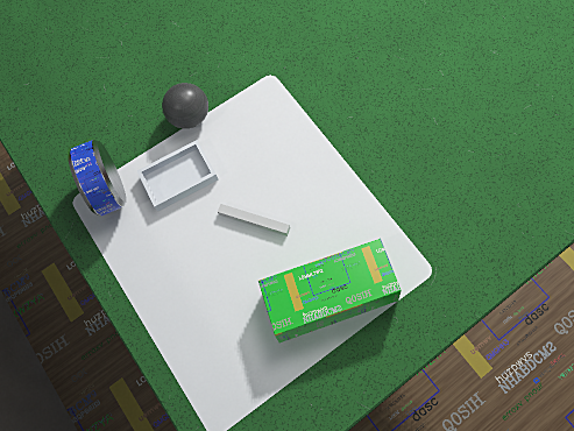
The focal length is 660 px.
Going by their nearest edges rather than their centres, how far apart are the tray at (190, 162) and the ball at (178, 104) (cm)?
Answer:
1.7 cm
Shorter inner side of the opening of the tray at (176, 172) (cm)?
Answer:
4.5 cm
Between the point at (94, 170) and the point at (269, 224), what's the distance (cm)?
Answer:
20.3 cm
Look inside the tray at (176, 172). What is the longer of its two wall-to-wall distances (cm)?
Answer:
7.3 cm
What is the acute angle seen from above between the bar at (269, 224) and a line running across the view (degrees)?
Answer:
20 degrees
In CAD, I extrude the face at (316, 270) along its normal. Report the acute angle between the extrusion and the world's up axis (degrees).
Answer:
0 degrees
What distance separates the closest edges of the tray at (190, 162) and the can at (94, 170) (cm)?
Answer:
2.3 cm
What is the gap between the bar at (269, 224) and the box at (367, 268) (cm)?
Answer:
5.2 cm
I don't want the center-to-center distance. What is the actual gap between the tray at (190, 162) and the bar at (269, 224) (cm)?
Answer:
3.4 cm
